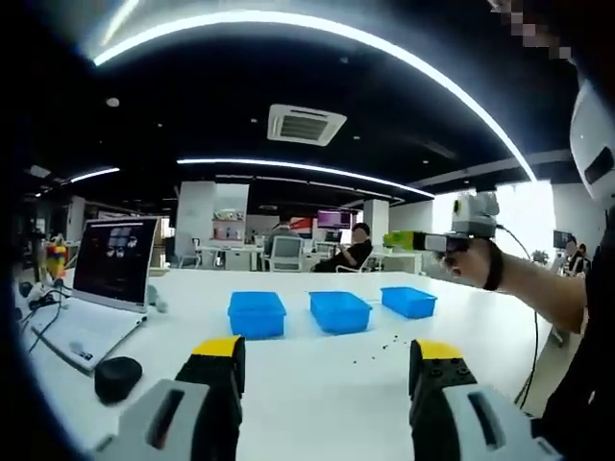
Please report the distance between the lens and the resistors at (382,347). 0.350 m
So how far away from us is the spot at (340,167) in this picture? 3.864 m
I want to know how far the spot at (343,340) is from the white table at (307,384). 0.158 m
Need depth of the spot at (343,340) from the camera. 0.382 m
